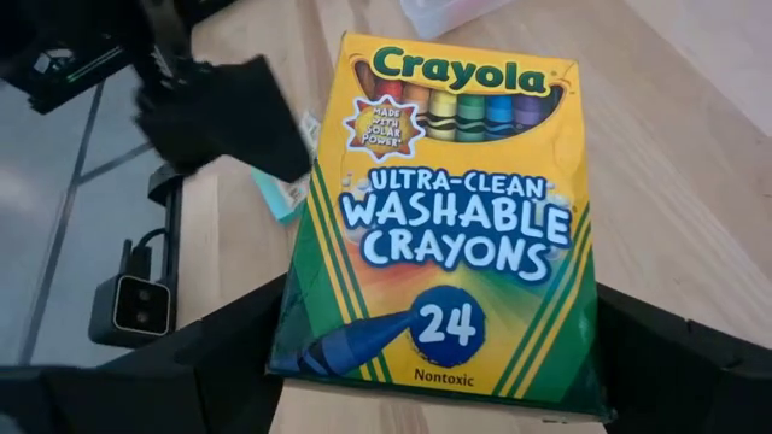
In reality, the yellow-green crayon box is 3 inches wide.
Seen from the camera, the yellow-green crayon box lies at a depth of 3 inches.
